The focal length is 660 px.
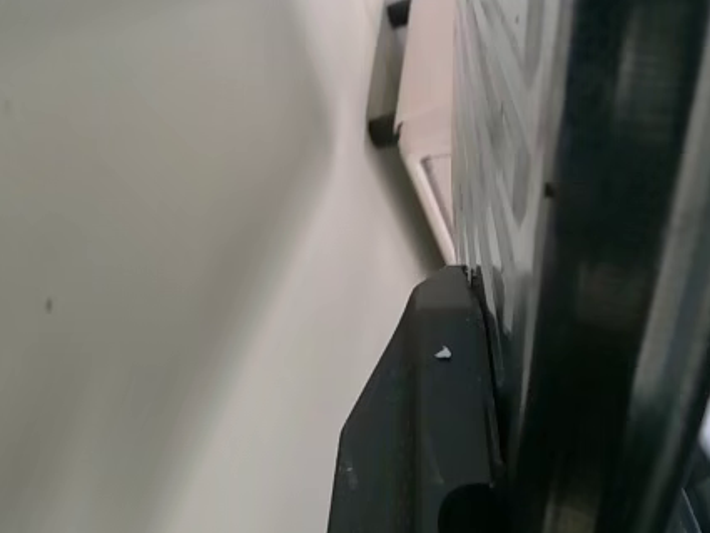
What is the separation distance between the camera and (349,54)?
35.2 centimetres

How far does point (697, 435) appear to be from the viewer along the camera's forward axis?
5.3 cm

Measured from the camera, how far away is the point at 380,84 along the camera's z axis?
39.6 cm

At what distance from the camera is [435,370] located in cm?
6.8

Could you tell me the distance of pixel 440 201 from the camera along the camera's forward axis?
36.3cm

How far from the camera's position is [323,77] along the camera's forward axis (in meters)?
0.309

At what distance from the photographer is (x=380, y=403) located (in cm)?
6.8

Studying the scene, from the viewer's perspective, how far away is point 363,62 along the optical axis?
373 millimetres
